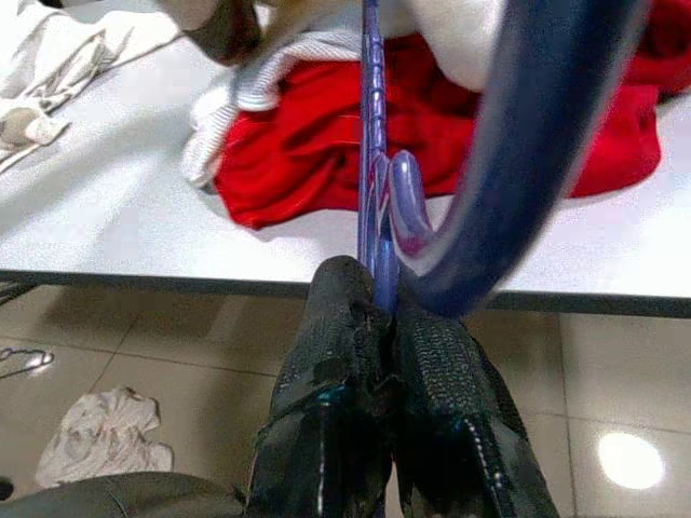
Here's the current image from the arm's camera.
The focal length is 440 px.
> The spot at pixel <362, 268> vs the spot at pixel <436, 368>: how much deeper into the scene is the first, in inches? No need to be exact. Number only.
1
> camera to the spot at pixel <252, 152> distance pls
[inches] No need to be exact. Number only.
11
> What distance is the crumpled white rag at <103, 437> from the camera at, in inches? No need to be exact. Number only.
38
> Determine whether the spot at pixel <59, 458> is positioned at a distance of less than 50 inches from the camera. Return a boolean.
True
